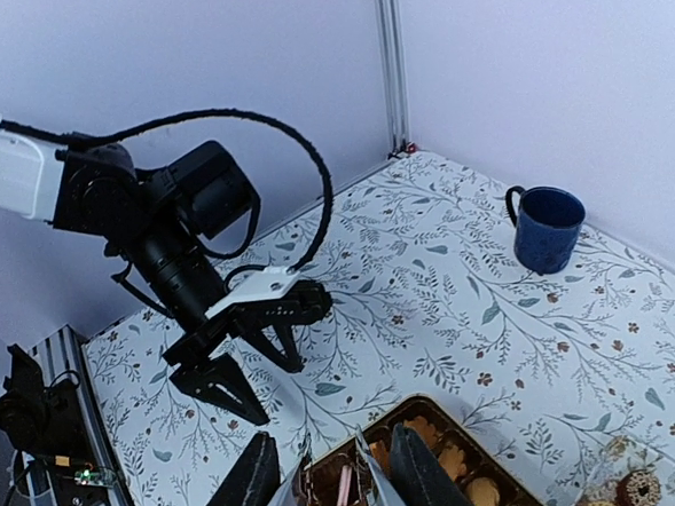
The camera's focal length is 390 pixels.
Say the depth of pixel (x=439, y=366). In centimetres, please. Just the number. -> 40.4
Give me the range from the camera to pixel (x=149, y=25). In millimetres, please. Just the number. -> 413
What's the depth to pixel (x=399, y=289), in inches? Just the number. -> 19.5
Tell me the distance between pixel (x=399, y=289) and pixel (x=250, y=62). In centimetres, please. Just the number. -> 39.8
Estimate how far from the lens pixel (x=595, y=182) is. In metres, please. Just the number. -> 0.500
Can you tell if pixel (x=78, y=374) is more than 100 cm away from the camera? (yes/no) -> No.
